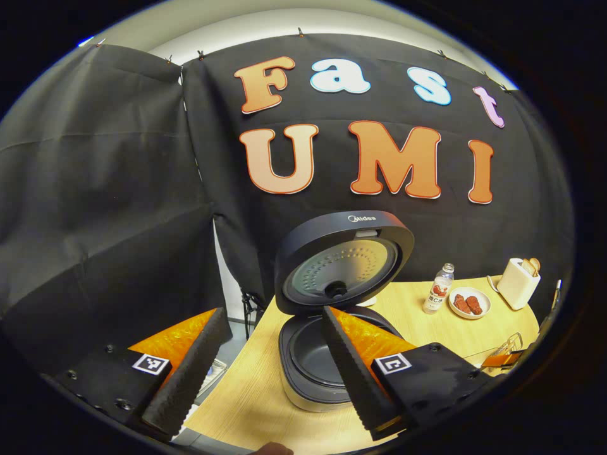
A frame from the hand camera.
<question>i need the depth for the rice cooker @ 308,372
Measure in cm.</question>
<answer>24.4</answer>
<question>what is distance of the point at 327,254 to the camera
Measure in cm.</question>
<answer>28.7</answer>
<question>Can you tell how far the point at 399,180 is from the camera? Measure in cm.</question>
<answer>65.7</answer>
